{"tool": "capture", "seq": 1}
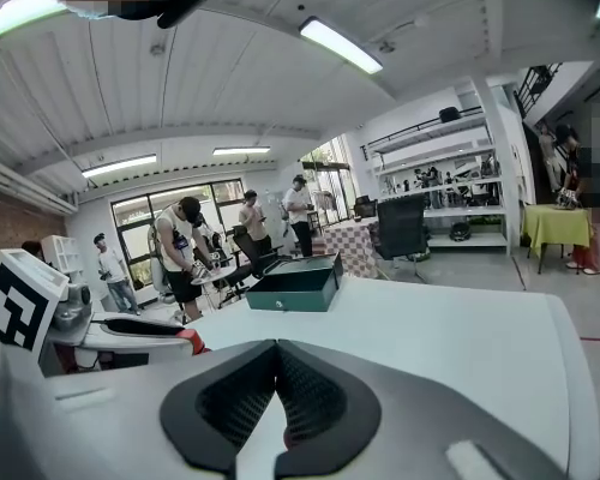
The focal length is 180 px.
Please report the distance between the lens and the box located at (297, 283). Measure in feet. 1.9 feet
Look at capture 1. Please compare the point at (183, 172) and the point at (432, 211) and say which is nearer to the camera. The point at (432, 211)
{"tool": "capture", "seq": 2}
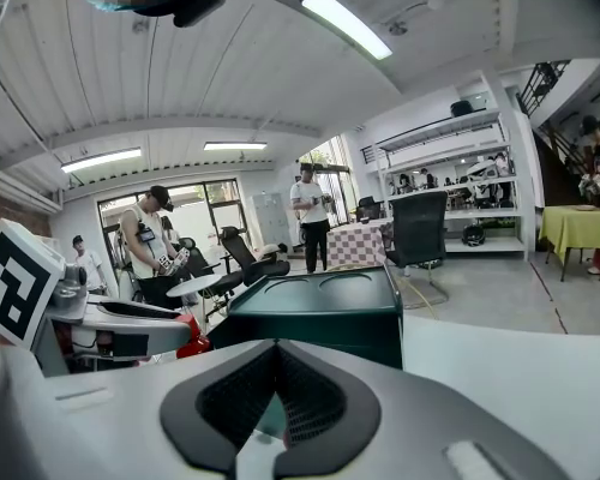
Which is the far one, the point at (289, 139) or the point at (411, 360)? The point at (289, 139)
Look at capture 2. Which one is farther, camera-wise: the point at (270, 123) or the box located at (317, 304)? The point at (270, 123)
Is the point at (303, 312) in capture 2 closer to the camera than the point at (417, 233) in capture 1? Yes
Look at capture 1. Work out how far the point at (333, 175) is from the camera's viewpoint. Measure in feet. 19.4 feet
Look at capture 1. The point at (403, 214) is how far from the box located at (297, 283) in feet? 5.2 feet
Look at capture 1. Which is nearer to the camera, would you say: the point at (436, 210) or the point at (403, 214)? The point at (403, 214)
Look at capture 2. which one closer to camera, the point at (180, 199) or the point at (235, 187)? The point at (180, 199)
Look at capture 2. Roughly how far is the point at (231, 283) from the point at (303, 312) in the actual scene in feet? 6.6 feet
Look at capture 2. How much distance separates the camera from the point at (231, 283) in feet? 6.6 feet
